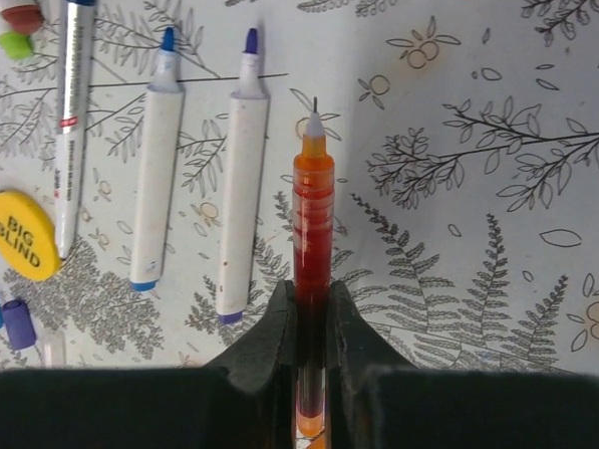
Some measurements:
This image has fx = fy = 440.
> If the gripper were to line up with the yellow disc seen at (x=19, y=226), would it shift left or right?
Pretty sure it's left.
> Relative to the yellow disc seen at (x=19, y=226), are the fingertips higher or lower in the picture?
In the picture, the fingertips appear lower than the yellow disc seen at (x=19, y=226).
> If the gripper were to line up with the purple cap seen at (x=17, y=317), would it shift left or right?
Pretty sure it's left.
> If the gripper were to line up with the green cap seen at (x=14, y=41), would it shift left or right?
Pretty sure it's left.
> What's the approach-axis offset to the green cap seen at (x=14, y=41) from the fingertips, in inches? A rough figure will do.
The green cap seen at (x=14, y=41): 3in.
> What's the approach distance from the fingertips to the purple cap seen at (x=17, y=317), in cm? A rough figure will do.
Around 5cm to go.
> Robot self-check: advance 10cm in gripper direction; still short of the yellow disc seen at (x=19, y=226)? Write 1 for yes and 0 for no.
0
